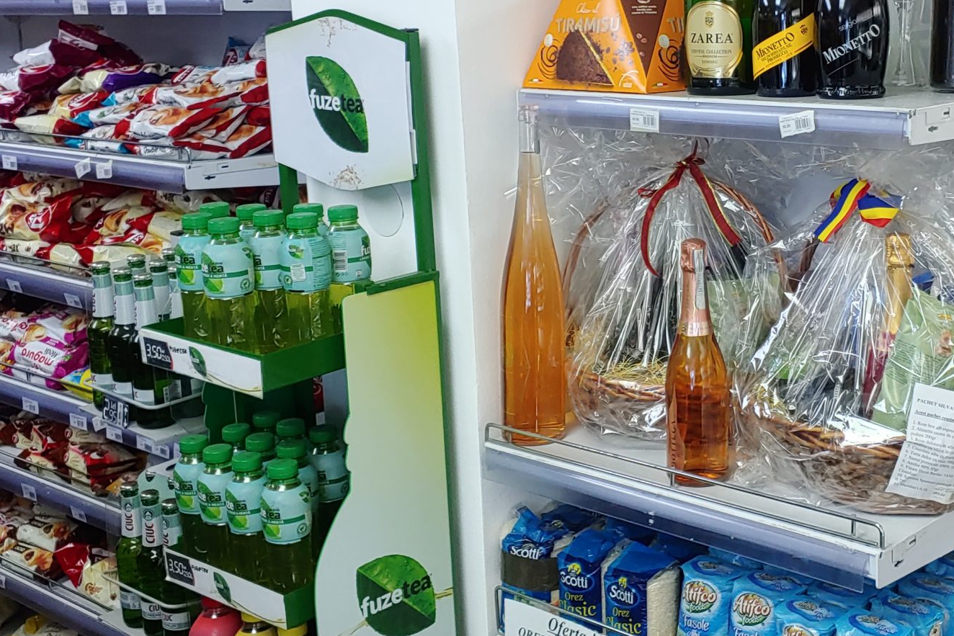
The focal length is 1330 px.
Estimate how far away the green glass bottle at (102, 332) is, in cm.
227.0
